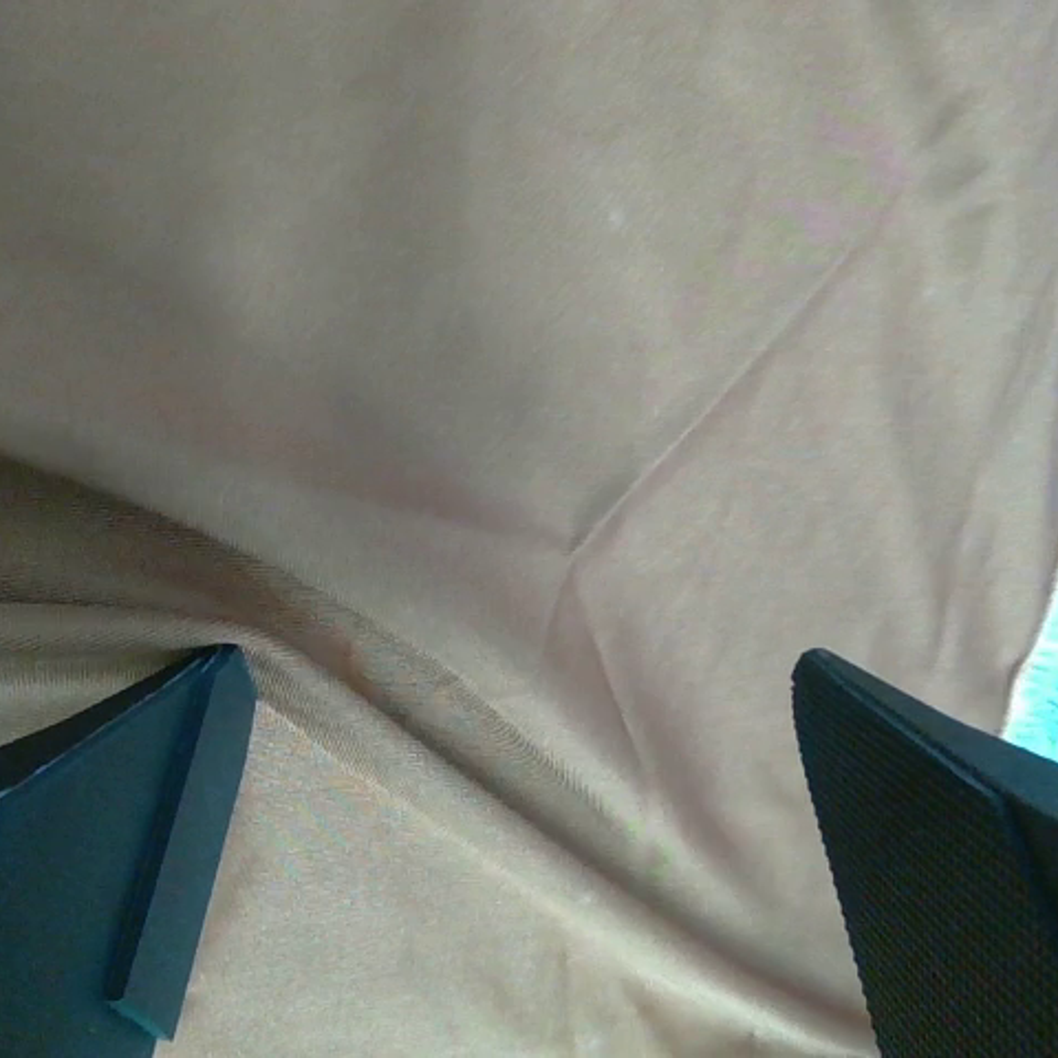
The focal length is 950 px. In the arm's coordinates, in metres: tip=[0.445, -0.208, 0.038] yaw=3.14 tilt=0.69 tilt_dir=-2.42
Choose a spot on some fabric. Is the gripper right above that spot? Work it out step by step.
Fabric: at (499, 353)
Spot straight below the gripper: (443, 597)
Gap right in the picture ~ 0.012 m
Gap up in the picture ~ 0.042 m
Picture right, in the arm's axes = (cos(yaw), sin(yaw)) = (cos(3.14), sin(3.14)) = (-1.000, 0.002)
Picture up, in the arm's axes = (-sin(yaw), cos(yaw)) = (-0.002, -1.000)
Move = gap right * picture right + gap up * picture up = 0.012 * (-1.000, 0.002) + 0.042 * (-0.002, -1.000) = (-0.012, -0.042) m
Target = tip + move = (0.445, -0.208) + (-0.012, -0.042) = (0.433, -0.250) m
Length of the move = sqrt((-0.012)**2 + (-0.042)**2) = 0.044 m
Lined up (within 0.02 m)? 0.044 >= 0.02, so no
